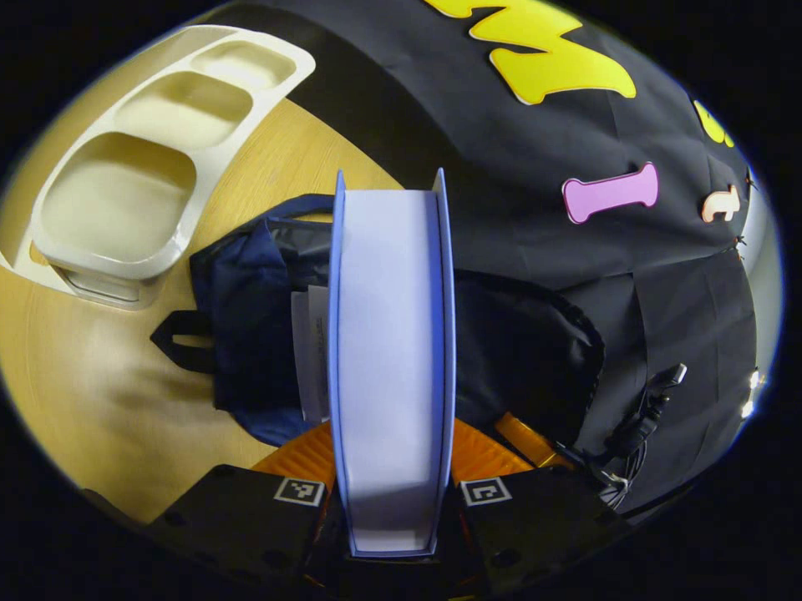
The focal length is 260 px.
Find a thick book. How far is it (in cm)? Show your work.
Location: (390, 351)
Opposite edges: (328, 363), (454, 363)
Apparent size = 454 − 328 = 126 px
Real size ≈ 4.4 cm
Depth = focal length × real size ÷ apparent size = 260 × 4.4 ÷ 126 = 9.1 cm
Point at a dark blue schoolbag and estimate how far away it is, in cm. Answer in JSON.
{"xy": [251, 335], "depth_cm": 23.3}
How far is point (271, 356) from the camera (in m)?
0.244
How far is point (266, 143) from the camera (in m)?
0.281
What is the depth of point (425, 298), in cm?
9.6
